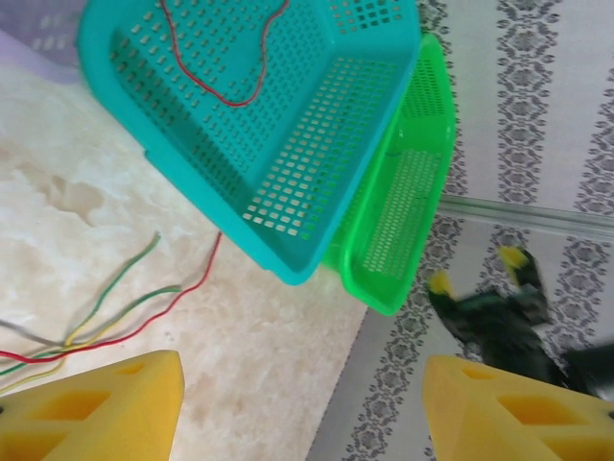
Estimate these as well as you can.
direction to move the purple basket located at (36, 28) to reach the teal basket located at (273, 167), left or right: right
Sliding the purple basket located at (36, 28) over to the teal basket located at (273, 167) would move it in the image in this vertical direction: down.
the purple basket located at (36, 28) is the destination; in depth from the camera, the teal basket located at (273, 167) goes closer
